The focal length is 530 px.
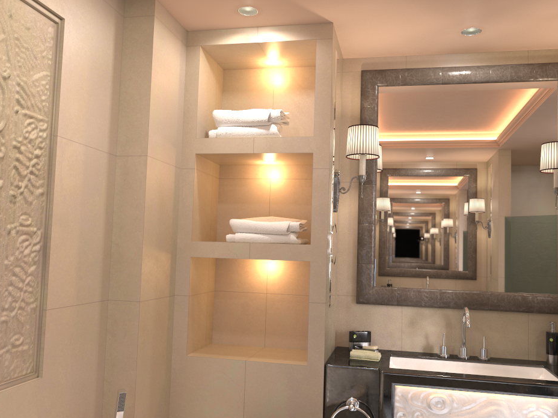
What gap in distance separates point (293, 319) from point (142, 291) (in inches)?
36.1

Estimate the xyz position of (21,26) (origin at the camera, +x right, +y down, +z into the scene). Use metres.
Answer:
(-0.88, -0.62, 1.82)

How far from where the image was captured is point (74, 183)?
2.09 meters

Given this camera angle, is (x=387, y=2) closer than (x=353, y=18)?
Yes

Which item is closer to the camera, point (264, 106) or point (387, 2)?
point (387, 2)

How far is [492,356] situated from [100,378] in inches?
76.9

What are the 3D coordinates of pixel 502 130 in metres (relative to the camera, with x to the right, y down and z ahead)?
(1.20, -0.42, 2.85)

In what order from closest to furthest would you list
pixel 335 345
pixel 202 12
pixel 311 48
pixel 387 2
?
pixel 387 2, pixel 202 12, pixel 311 48, pixel 335 345

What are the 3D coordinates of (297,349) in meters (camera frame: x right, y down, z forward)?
(0.10, 0.76, 2.89)

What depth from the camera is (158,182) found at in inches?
97.3

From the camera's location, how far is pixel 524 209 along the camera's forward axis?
9.16 ft

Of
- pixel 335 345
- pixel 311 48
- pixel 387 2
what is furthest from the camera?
pixel 335 345

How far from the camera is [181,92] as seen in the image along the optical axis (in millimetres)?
2719

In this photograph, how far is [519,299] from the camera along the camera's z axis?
9.01ft

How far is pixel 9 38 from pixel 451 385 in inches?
86.0

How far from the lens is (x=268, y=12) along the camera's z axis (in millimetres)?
2518

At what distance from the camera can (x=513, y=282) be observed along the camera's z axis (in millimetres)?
2776

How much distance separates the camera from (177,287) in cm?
267

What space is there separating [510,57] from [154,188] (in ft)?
6.62

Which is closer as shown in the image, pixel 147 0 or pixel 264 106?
pixel 147 0

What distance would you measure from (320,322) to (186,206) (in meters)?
0.88

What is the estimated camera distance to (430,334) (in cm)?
286

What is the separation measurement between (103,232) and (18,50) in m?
0.81
